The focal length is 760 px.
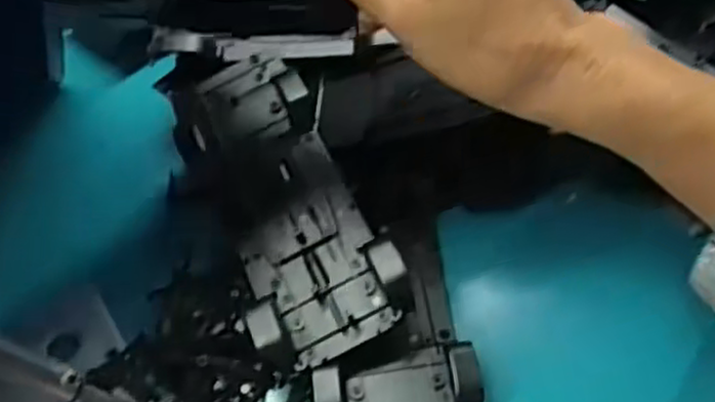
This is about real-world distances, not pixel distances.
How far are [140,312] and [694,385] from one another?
0.943 feet

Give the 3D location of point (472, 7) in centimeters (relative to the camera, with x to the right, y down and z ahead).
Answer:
(4.1, -6.9, 27.0)

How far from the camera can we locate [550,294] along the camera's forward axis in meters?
0.430

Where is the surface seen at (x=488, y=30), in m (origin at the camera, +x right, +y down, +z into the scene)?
(0.046, -0.061, 0.270)

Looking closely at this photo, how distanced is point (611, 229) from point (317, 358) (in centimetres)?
17.8

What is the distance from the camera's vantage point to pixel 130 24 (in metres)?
0.541

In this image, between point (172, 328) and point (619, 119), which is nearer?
point (619, 119)

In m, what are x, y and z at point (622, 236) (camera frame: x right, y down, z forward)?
(0.145, 0.019, 0.415)

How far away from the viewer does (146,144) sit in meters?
0.494

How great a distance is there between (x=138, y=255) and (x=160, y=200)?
0.040 meters

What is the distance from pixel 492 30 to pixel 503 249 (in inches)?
8.04

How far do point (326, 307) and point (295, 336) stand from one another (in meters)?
0.021

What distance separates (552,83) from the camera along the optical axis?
280mm

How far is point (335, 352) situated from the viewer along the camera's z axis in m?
0.376

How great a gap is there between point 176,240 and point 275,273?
76 mm

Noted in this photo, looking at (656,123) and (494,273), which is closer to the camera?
(656,123)

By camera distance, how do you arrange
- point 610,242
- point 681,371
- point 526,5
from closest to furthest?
point 526,5 < point 681,371 < point 610,242

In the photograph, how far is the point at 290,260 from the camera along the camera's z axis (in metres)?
0.404

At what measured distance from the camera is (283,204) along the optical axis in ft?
1.391

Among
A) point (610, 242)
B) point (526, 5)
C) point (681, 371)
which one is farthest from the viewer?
point (610, 242)

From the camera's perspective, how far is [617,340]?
40.1 centimetres

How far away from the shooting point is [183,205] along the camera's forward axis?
1.509 ft

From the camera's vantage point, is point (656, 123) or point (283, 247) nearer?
point (656, 123)
